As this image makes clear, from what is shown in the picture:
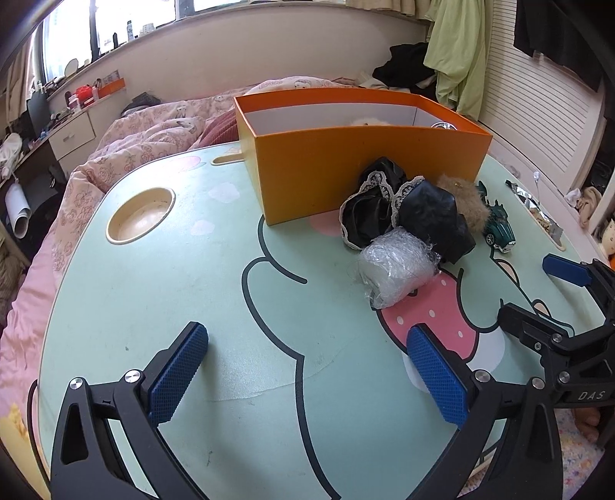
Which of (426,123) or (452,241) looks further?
(426,123)

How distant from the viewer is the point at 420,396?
0.088m

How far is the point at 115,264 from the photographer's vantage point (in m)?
0.139

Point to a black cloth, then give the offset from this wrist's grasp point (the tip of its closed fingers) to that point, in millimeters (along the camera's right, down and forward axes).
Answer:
(407, 215), offset (57, -58, -8)

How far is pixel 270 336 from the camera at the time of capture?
11.1 centimetres

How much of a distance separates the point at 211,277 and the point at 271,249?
4.1 cm

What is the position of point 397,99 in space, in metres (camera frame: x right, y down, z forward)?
(0.112, -0.193, 0.225)

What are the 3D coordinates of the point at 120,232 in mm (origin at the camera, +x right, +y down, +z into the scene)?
(-173, -23, 169)

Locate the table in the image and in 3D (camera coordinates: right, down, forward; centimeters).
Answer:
(173,292), at (-8.0, 2.1, 12.5)

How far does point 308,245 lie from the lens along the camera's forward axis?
0.149 metres

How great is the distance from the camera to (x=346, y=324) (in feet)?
0.376

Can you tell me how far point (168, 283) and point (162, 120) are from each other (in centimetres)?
77.0

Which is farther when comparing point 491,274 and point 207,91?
point 207,91

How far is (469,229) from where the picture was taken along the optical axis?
141 millimetres

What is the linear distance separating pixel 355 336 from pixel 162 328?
0.345ft

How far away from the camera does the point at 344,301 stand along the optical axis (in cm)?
12.3

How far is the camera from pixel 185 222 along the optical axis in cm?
16.5

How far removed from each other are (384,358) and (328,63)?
136.1cm

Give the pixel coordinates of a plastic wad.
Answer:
(396, 269)

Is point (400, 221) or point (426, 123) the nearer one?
point (400, 221)
